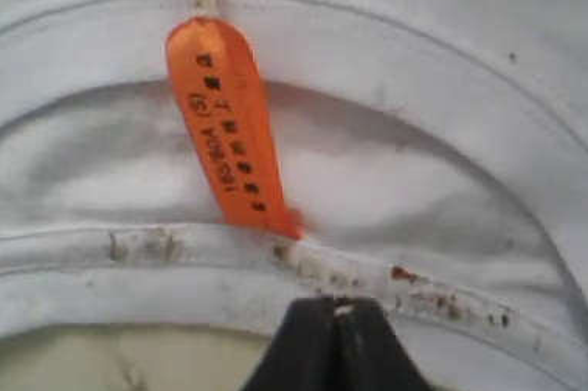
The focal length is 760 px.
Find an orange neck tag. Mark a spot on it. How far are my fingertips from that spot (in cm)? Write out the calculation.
Where the fingertips would meet: pixel (341, 355), depth ~ 12.0 cm
Orange neck tag: pixel (217, 86), depth ~ 14.5 cm
Forward = object depth - fingertip depth = 14.5 - 12.0 = 2.5 cm
Right of the fingertips ~ -2.3 cm
Down from the fingertips ~ -4.4 cm
Distance = sqrt(forward**2 + right**2 + down**2) = sqrt(2.5**2 + (-2.3)**2 + (-4.4)**2) = 5.6 cm
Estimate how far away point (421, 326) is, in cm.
16.9
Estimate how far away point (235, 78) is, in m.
0.15
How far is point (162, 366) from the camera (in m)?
0.18
